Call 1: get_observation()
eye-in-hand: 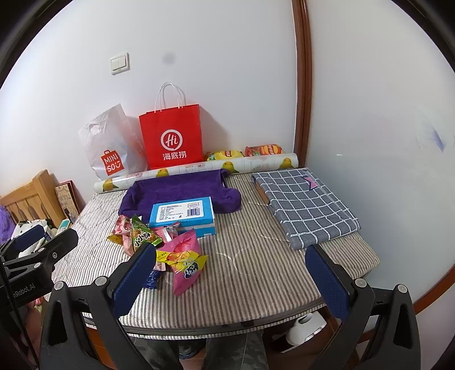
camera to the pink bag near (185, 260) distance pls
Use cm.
28.7 centimetres

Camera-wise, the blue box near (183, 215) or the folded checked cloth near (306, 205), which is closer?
the blue box

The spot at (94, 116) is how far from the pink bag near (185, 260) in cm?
77.7 centimetres

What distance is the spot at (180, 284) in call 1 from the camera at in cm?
27.6 centimetres

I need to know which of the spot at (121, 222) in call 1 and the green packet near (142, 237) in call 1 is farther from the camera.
the spot at (121, 222) in call 1

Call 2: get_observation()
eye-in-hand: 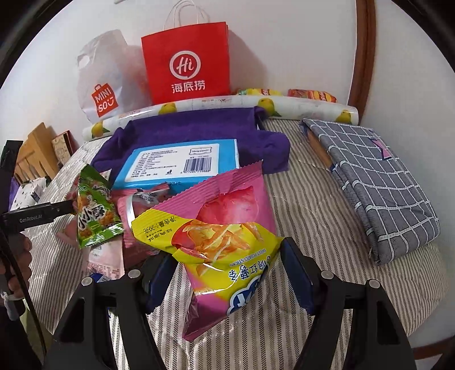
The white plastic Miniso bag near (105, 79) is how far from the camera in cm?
31.8 centimetres

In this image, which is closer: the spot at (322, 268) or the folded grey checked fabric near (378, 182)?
the spot at (322, 268)

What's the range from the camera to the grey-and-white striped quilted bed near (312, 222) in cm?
20.1 centimetres

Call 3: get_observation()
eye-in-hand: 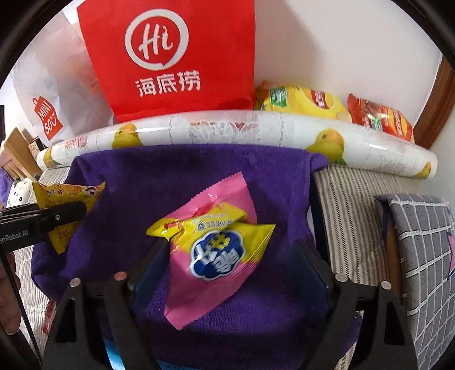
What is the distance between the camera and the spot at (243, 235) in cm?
12.0 centimetres

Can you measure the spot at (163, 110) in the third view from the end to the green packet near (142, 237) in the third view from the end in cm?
45.8 centimetres

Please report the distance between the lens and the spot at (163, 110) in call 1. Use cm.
55.2 centimetres

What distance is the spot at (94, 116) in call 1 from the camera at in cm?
56.2 centimetres

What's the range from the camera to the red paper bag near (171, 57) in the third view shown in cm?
14.9 centimetres

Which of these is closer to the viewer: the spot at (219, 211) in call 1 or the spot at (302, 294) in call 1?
the spot at (302, 294) in call 1

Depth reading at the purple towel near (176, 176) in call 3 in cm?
19.6 centimetres

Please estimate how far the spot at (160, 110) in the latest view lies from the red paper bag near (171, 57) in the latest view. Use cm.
8.5 centimetres

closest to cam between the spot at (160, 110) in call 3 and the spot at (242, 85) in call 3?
the spot at (242, 85) in call 3

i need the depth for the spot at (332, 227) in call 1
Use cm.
38.9 centimetres

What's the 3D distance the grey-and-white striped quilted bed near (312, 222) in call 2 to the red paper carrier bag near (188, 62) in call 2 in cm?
45.6 centimetres

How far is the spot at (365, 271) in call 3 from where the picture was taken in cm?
13.6 centimetres

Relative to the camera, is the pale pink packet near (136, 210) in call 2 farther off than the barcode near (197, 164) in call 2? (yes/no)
no

